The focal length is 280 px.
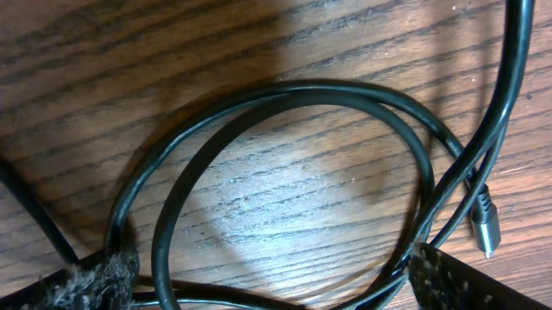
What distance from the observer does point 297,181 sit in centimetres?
9.8

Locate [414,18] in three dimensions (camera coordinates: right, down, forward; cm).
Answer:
(3.8, -3.8, 7.8)

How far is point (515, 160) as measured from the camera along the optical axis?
109mm

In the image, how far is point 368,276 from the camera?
0.130m

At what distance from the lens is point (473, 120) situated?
97mm

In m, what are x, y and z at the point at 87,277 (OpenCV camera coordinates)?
(-0.048, 0.031, 0.070)

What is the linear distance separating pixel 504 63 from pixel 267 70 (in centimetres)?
6.2

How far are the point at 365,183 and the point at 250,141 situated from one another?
4.6 cm

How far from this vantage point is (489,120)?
79mm

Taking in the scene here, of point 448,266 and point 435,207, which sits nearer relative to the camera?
point 448,266

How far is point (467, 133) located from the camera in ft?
0.326

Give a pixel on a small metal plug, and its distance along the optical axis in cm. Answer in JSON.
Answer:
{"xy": [485, 226], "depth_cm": 11.6}

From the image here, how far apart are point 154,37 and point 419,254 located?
0.100m

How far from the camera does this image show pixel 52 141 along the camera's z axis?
0.079 meters

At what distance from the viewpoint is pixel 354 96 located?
0.084 m

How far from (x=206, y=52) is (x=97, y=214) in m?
0.065

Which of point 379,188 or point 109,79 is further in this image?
point 379,188
